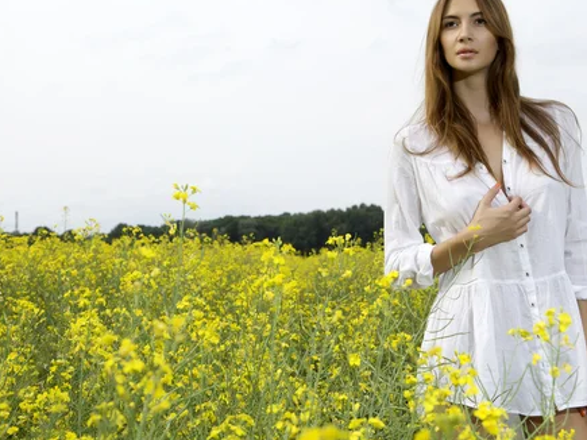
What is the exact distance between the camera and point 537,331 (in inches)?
54.8

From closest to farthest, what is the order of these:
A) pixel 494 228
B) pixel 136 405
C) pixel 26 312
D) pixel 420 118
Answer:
pixel 136 405 → pixel 494 228 → pixel 420 118 → pixel 26 312

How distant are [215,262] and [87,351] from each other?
12.4 feet

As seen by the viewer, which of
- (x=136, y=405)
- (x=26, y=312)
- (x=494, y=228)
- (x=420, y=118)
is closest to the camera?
(x=136, y=405)

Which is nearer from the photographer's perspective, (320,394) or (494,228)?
(494,228)

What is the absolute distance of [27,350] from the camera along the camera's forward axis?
2602 mm

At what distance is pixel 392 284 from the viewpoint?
2062mm

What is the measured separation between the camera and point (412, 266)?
2.02m

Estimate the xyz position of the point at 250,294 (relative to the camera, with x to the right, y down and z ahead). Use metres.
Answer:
(-0.19, 0.34, 3.18)

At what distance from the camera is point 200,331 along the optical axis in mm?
2175

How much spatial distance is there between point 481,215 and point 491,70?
58 cm

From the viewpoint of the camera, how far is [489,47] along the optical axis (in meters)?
2.16

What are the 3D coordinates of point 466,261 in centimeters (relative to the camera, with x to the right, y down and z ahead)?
(50, 12, 204)

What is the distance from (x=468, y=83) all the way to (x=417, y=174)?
1.16 feet

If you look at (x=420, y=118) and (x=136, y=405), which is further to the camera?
(x=420, y=118)

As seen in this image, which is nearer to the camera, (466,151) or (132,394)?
(132,394)

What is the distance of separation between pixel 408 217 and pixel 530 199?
0.37 meters

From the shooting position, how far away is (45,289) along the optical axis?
15.5 feet

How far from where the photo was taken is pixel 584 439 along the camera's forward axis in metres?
1.88

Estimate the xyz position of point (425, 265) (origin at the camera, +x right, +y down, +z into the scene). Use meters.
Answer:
(0.38, 0.13, 1.99)

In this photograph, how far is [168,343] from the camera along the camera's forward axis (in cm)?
145

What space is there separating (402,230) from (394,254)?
0.09 metres

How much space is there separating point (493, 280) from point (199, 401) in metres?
0.97
